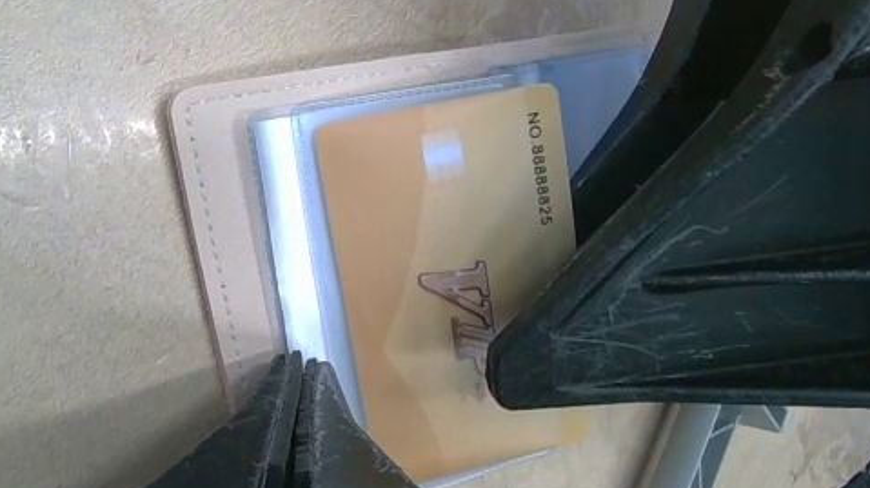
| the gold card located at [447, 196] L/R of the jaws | right |
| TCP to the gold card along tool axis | 2.9 centimetres |
